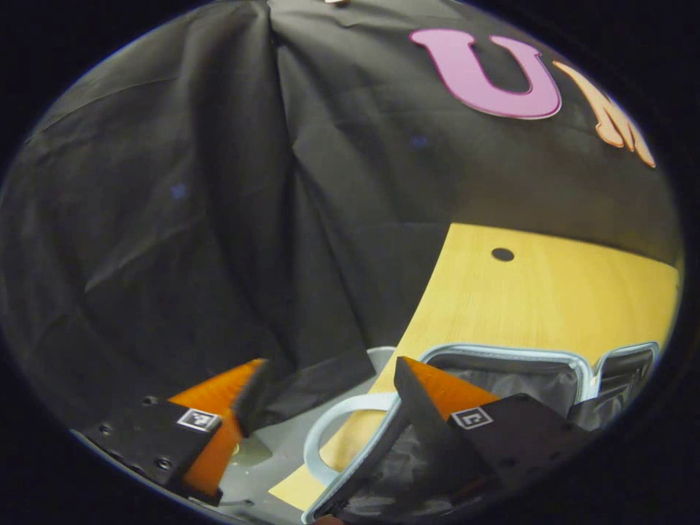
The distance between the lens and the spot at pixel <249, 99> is 39.6 centimetres.
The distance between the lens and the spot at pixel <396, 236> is 67.8 centimetres.
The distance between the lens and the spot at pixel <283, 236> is 60.4 centimetres.
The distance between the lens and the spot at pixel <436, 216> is 59.4 centimetres.
